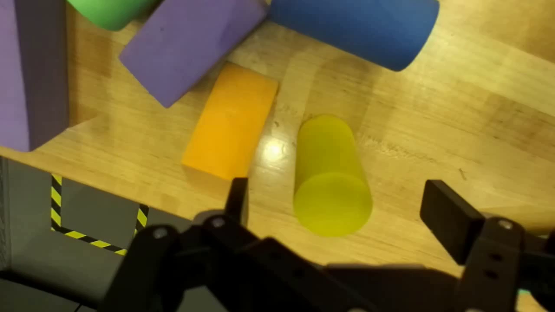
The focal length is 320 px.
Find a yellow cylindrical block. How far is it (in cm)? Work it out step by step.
Position in the image: (332, 200)
Opposite edges: (295, 175), (365, 175)
Size in the image = 365 - 295 = 70 px
Actual size ~ 3.2 cm
Distance from the camera = focal length * actual size / size in the image = 320 * 3.2 / 70 = 14.6 cm
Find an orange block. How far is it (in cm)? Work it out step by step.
Position in the image: (220, 150)
Opposite edges: (203, 112), (260, 132)
Size in the image = sqrt((260 - 203)**2 + (132 - 112)**2) = 60 px
Actual size ~ 3.5 cm
Distance from the camera = focal length * actual size / size in the image = 320 * 3.5 / 60 = 18.7 cm
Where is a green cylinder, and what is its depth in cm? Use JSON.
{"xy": [110, 13], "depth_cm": 17.1}
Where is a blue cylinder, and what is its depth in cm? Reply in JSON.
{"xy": [378, 29], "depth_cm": 14.5}
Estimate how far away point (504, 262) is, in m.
0.088
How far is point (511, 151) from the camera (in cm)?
20.9
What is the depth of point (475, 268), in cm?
8.5
